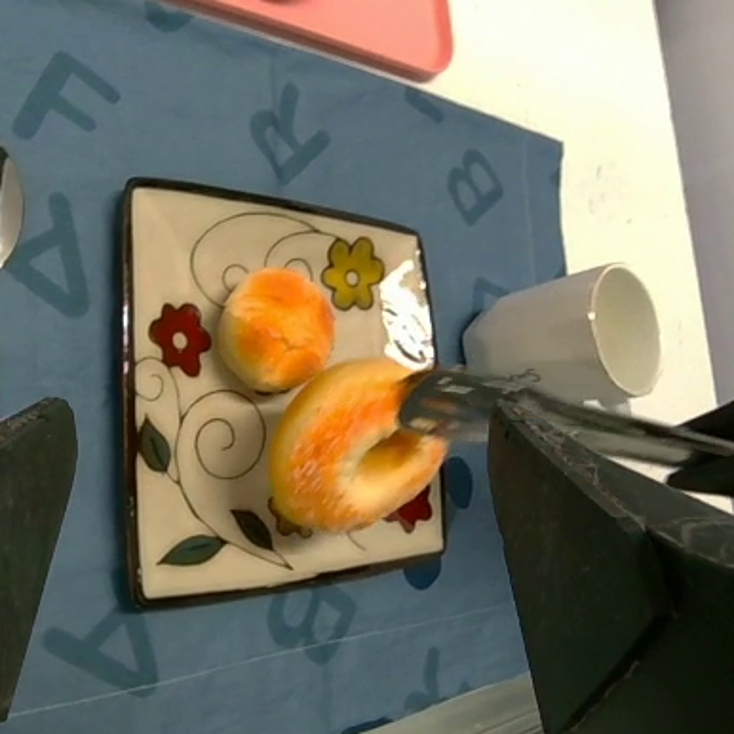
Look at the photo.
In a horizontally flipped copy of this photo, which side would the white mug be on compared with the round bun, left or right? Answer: left
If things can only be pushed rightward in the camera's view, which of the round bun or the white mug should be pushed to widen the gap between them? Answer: the white mug
